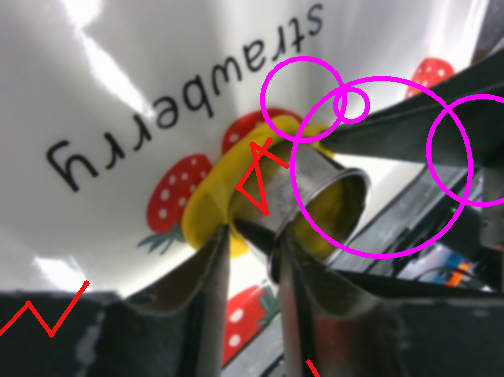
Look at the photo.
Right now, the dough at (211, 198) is 1.0 in from the gripper tips.
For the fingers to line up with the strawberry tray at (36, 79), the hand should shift 1.9 in left.
